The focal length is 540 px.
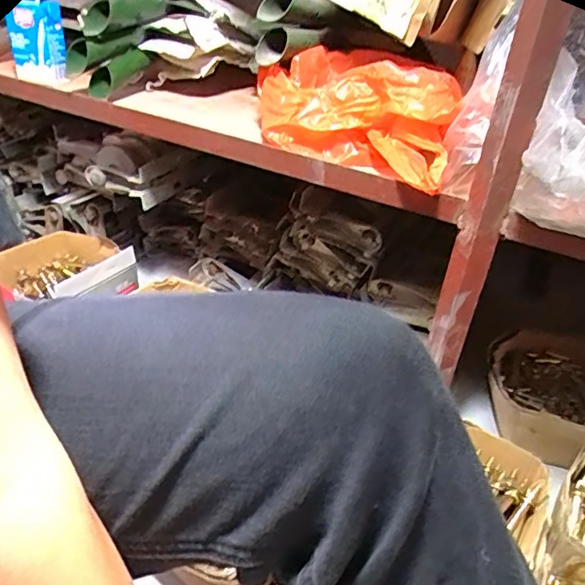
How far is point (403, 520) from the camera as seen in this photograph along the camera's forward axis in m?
0.209

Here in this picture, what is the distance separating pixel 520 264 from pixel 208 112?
54.2 cm

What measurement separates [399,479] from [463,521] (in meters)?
0.046

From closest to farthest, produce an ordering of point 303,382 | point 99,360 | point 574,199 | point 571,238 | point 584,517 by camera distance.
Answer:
point 303,382 < point 99,360 < point 574,199 < point 571,238 < point 584,517

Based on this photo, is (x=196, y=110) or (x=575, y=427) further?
(x=196, y=110)

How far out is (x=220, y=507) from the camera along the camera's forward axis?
0.210 metres

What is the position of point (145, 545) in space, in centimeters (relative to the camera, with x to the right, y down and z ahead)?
(-6.1, 10.5, 22.4)

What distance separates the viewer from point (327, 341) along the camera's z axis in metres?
0.210

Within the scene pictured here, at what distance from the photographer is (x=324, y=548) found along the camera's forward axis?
0.682 ft

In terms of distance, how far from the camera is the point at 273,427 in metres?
0.199

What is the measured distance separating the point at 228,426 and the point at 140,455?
1.55 inches

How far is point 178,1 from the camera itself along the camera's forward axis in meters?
0.689

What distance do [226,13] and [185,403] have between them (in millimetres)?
626

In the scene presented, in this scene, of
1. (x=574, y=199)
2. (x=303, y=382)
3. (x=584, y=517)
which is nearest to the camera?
(x=303, y=382)

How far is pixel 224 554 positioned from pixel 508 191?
0.388 m

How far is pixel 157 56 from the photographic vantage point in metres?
0.738

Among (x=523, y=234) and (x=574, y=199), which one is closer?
(x=574, y=199)

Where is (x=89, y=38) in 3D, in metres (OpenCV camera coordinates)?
(-0.241, -0.302, 0.642)

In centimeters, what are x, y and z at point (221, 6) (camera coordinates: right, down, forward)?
(-8.9, -36.0, 67.9)

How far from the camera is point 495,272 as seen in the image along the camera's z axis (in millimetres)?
899

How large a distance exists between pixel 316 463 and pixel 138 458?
0.069 meters

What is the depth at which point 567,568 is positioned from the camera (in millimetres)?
493
